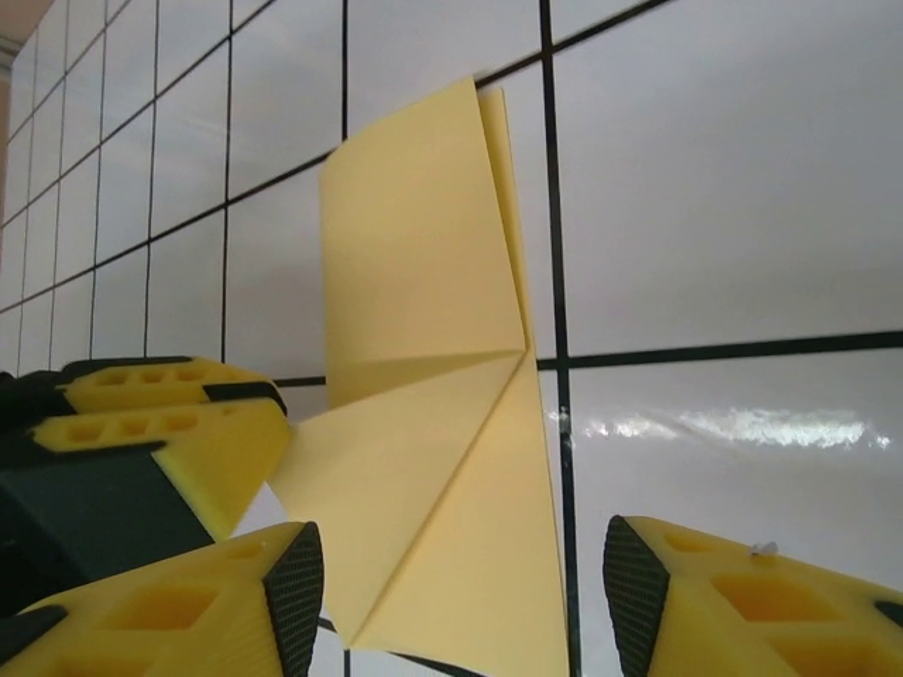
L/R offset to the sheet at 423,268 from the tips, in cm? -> Left by 1.3 centimetres
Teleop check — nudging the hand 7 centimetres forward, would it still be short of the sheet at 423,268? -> Yep
